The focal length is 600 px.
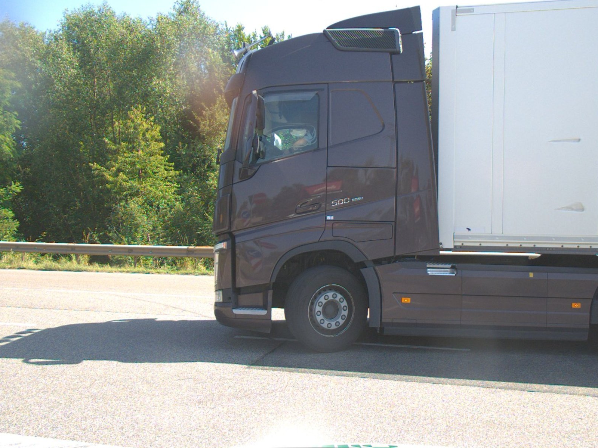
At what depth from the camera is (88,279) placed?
1515 cm

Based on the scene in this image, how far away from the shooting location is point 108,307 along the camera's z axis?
35.1 ft

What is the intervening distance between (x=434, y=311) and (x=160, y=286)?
8.38m

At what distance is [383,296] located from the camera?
26.1 feet

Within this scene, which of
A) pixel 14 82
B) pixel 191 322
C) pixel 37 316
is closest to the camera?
pixel 191 322

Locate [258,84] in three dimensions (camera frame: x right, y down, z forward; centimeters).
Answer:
(-48, -158, 721)

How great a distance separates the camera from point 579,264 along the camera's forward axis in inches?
295

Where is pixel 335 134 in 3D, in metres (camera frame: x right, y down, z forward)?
(0.44, -1.01, 7.11)

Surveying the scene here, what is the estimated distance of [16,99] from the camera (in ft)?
110

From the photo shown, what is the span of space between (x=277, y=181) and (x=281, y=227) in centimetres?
52

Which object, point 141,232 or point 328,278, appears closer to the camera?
point 328,278

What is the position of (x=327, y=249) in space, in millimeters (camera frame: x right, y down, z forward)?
(338, 285, 7053)

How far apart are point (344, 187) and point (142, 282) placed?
889 cm

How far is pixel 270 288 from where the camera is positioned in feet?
24.1

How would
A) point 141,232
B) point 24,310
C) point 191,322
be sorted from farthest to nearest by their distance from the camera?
point 141,232 → point 24,310 → point 191,322

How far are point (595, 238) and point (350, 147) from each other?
3.02m

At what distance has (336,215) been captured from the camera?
7070 millimetres

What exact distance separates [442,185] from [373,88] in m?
1.37

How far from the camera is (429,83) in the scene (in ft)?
23.3

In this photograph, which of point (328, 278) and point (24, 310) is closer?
point (328, 278)

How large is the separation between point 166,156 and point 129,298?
22455 mm

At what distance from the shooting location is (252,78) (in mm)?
7365
